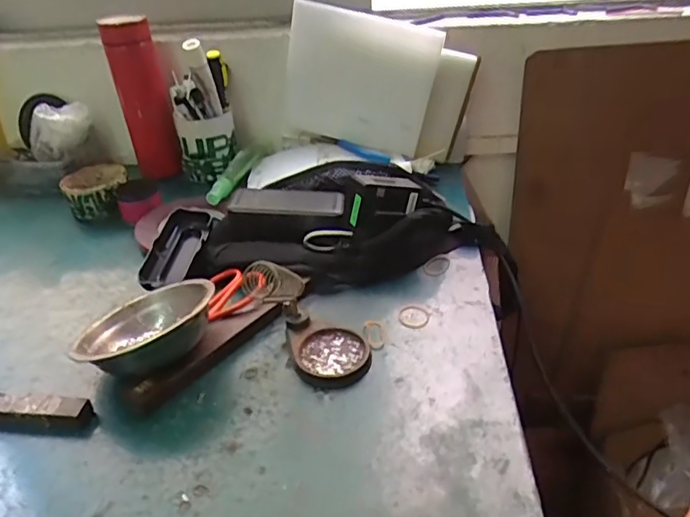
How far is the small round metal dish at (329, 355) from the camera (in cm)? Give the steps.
Opposite edges: (291, 355), (371, 355)
True size ≈ 7.3 cm
Apparent size = 371 - 291 = 80 px
Focal length ≈ 550 px
Distance from the camera = focal length * true size / apparent size = 550 * 7.3 / 80 = 50.2 cm
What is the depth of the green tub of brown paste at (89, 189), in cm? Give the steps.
Opposite edges: (59, 181), (126, 181)
True size ≈ 9.2 cm
Apparent size = 126 - 59 = 67 px
Distance from the camera = focal length * true size / apparent size = 550 * 9.2 / 67 = 75.5 cm
